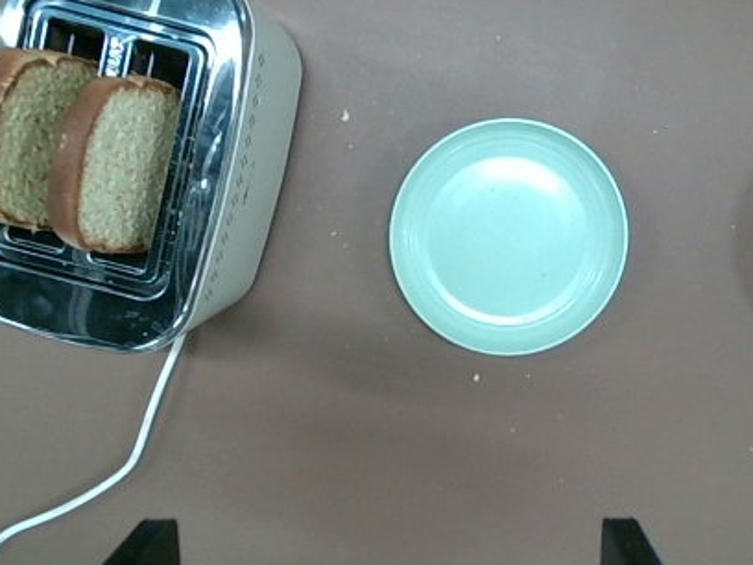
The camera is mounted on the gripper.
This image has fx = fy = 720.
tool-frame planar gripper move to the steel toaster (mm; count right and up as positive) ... (-175, 192)
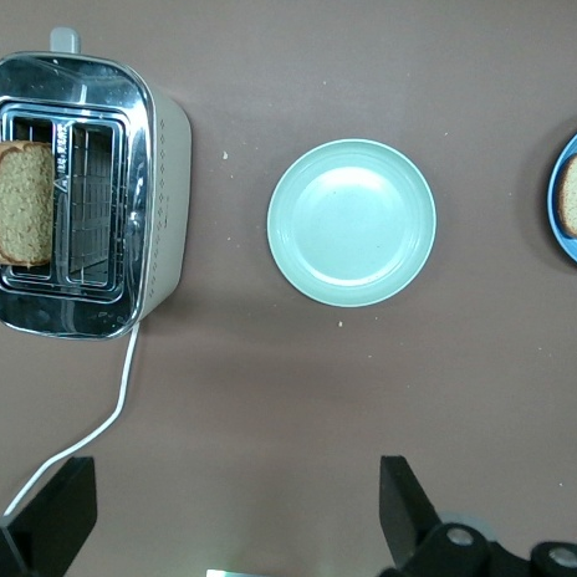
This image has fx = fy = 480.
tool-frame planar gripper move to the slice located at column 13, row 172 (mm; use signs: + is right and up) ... (-200, 133)
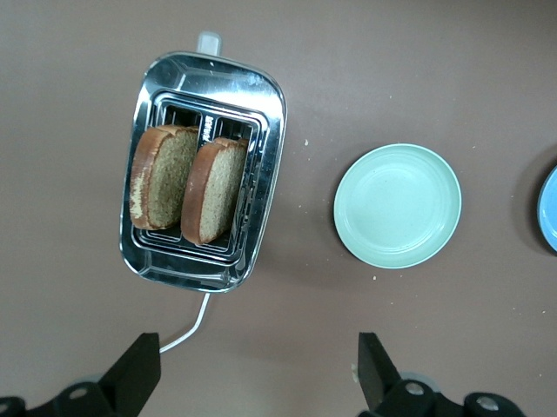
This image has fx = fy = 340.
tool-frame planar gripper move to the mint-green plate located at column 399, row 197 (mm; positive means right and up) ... (196, 53)
